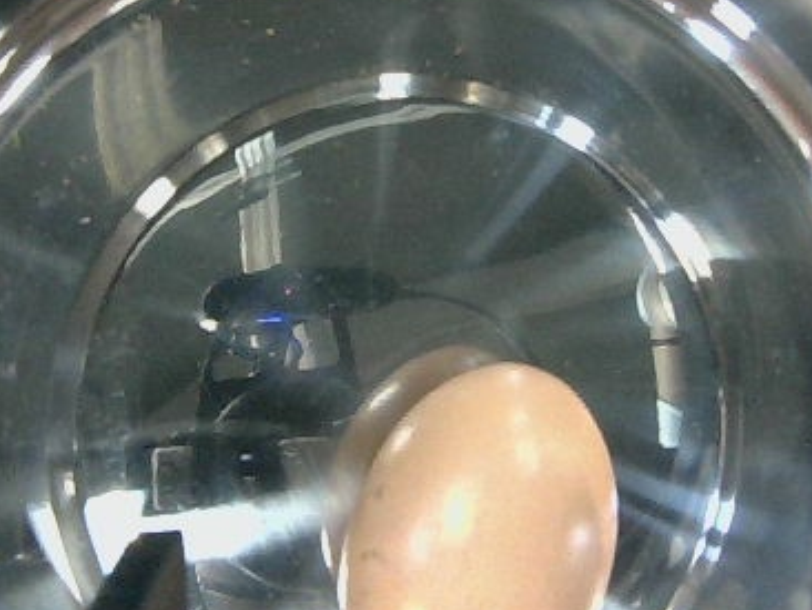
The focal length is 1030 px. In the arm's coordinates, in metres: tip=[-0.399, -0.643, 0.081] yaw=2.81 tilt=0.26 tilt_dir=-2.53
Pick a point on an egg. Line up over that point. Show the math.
Egg: at (480, 535)
Going straight down, the gripper lands at: (489, 547)
Error right in the picture ~ -0.001 m
Error up in the picture ~ 0.002 m
Picture right, in the arm's axes = (cos(yaw), sin(yaw)) = (cos(2.81), sin(2.81)) = (-0.946, 0.326)
Picture up, in the arm's axes = (-sin(yaw), cos(yaw)) = (-0.326, -0.946)
Move = error right * picture right + error up * picture up = -0.001 * (-0.946, 0.326) + 0.002 * (-0.326, -0.946) = (0.000, -0.002) m
New position = tip + move = (-0.399, -0.643) + (0.000, -0.002) = (-0.399, -0.645) m
Length of the move = sqrt(0.000**2 + (-0.002)**2) = 0.002 m
Lined up before the move (within 0.02 m)? 0.002 < 0.02, so yes
